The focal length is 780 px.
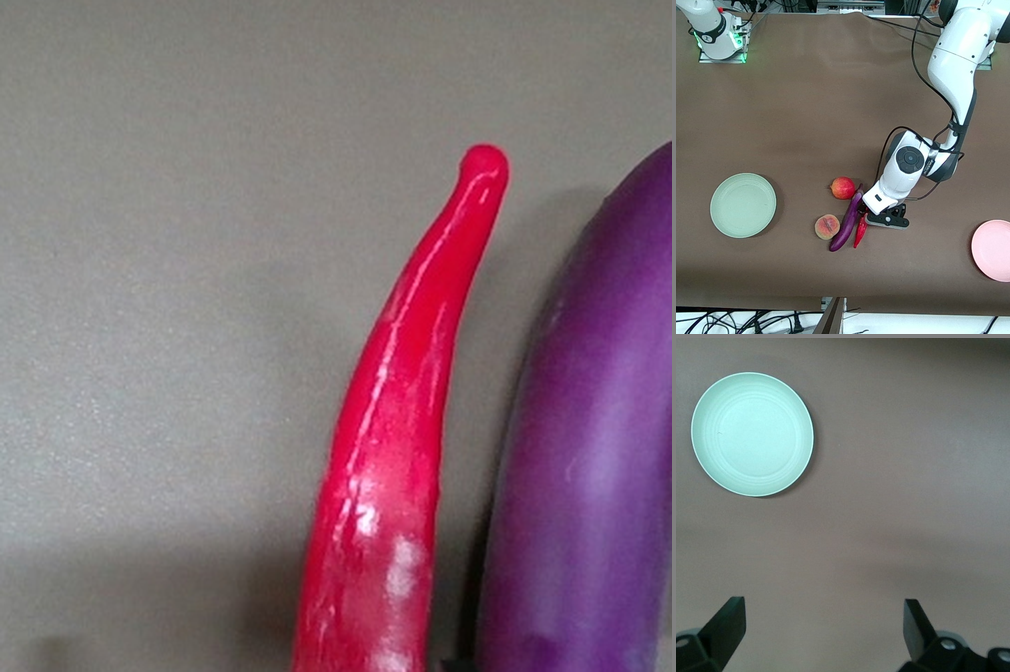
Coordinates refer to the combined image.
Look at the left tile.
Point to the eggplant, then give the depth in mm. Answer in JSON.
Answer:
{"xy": [611, 455], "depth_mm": 166}

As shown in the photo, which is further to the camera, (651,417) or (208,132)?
(208,132)

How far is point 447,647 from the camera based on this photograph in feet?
0.617

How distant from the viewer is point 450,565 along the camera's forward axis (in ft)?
0.631

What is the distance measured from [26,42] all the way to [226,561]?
14.2cm

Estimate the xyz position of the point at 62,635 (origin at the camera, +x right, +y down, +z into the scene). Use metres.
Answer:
(-0.063, 0.069, 0.168)

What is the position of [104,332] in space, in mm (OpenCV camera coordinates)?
(-57, -1, 185)

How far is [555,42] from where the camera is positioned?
0.760 ft

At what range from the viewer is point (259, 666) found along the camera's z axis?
176 millimetres

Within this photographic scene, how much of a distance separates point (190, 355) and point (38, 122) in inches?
2.82

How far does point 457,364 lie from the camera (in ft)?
0.671

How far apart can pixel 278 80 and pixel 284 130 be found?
0.014 metres

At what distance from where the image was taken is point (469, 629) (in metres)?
0.190

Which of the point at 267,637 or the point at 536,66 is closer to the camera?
the point at 267,637

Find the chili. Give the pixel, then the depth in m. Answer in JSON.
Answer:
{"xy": [401, 495], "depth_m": 0.166}

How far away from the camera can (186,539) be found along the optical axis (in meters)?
0.179

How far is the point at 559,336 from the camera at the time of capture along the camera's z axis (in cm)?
18.2

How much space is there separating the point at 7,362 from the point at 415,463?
99mm
